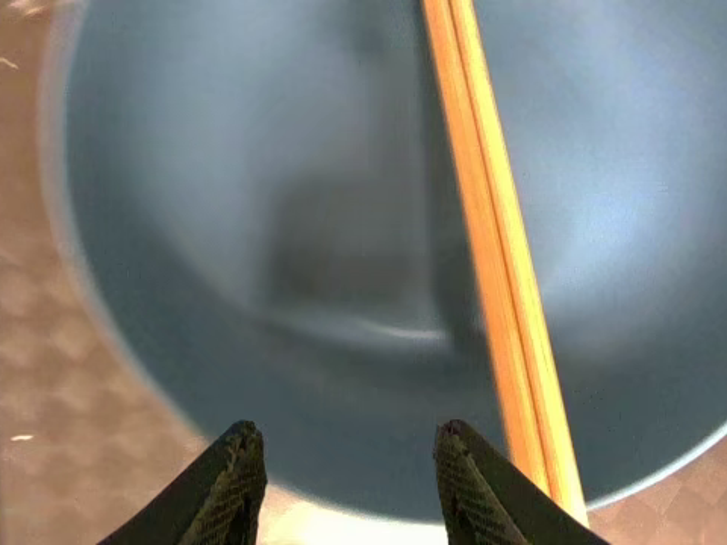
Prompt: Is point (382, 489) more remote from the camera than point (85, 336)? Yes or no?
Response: No

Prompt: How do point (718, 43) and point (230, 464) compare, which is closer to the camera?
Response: Point (230, 464)

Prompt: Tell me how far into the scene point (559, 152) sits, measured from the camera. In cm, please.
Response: 17.0 centimetres

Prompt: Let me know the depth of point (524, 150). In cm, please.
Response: 17.0 centimetres

